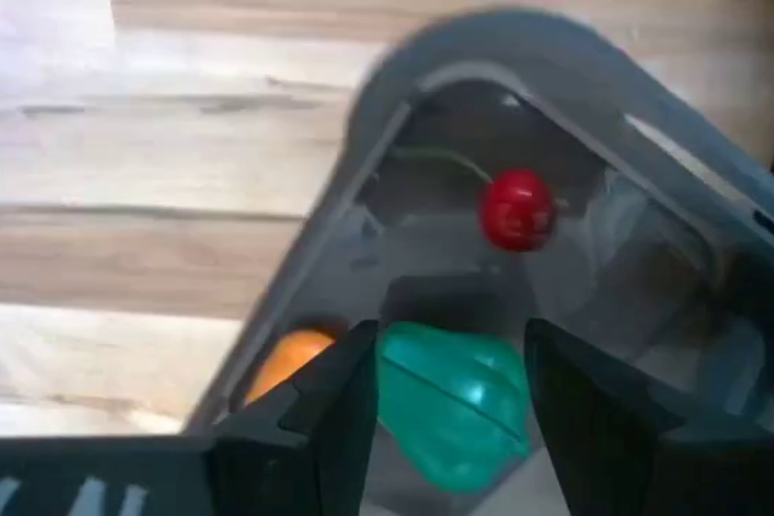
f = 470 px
Operator: If one person said the orange fruit at (301, 344) is left of the dark red round fruit at (518, 205) and another said the dark red round fruit at (518, 205) is left of the orange fruit at (301, 344), which claim would be right, the first claim or the second claim?
Robot: The first claim
Operator: To shift a digital zoom from framing the dark red round fruit at (518, 205) to framing the orange fruit at (301, 344), which horizontal direction must the view pan in the image, left or right?
Robot: Left
